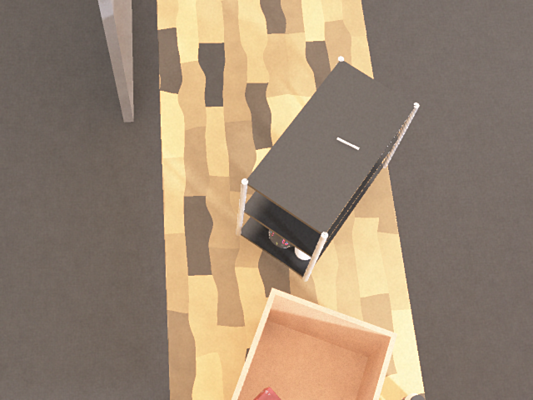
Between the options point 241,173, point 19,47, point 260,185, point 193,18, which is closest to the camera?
point 260,185

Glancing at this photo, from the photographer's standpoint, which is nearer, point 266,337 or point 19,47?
point 266,337

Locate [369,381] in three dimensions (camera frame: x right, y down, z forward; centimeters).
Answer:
(21.0, 37.0, 148.9)

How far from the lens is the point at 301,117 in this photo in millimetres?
1500

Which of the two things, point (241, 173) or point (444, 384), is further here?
point (444, 384)

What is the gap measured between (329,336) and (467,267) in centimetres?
104.7

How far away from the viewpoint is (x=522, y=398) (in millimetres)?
2311

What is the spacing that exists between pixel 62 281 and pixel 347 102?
4.107 ft

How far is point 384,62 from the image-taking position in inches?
108.48

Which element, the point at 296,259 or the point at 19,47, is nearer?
the point at 296,259

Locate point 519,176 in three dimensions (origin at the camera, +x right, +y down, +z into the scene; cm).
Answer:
(90.6, -8.5, 261.5)

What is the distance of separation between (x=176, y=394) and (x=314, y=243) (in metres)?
0.436

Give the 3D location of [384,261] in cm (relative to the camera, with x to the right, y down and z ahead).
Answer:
(27.7, 14.4, 171.3)

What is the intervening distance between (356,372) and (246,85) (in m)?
0.763

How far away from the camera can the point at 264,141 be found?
1809 millimetres

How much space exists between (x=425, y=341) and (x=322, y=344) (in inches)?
33.17

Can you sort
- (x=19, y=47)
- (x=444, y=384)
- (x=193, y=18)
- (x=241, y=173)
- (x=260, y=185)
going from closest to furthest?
(x=260, y=185)
(x=241, y=173)
(x=193, y=18)
(x=444, y=384)
(x=19, y=47)

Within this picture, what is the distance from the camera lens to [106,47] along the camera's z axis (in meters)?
2.688

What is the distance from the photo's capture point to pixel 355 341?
1539 mm

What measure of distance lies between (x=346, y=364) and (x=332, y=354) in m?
0.036

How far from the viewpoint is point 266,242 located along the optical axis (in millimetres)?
1698

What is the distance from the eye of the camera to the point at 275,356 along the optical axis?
5.267 ft

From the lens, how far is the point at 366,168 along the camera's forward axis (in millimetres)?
1466
